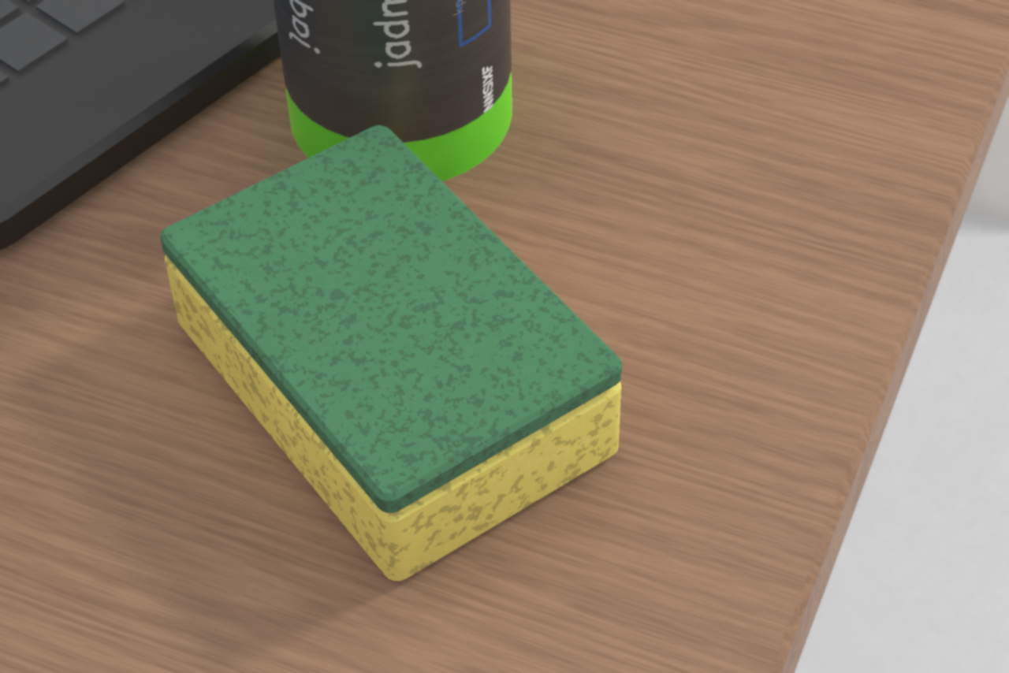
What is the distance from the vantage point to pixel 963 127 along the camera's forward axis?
478 millimetres

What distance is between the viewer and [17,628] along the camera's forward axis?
1.269ft

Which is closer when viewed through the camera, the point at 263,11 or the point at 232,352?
the point at 232,352

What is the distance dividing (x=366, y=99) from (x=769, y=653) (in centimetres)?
15.9

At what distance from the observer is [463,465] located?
377 mm

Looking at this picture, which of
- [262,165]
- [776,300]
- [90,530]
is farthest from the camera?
[262,165]

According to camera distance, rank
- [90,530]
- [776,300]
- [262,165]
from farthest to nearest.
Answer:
[262,165] > [776,300] > [90,530]

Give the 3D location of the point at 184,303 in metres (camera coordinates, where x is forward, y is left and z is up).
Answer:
(0.425, 0.070, 0.007)

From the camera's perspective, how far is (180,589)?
39.2 centimetres

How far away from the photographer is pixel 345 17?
16.90 inches

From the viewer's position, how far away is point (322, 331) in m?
0.397

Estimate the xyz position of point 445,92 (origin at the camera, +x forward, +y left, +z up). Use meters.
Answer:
(0.448, 0.014, 0.057)

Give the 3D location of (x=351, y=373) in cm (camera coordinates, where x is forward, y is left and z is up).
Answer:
(39.0, 3.1, -0.7)

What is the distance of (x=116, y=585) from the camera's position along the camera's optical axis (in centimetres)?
39.3

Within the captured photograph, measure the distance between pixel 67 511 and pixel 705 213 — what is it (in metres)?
0.164

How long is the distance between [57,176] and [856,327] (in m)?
0.189

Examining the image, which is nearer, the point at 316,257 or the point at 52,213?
the point at 316,257

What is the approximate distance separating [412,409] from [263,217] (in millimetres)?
64

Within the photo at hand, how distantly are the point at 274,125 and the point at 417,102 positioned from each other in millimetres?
51

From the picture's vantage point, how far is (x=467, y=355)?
1.287 feet

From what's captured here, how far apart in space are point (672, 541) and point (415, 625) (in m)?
0.056

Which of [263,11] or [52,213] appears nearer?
[52,213]

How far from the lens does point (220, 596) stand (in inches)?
15.39
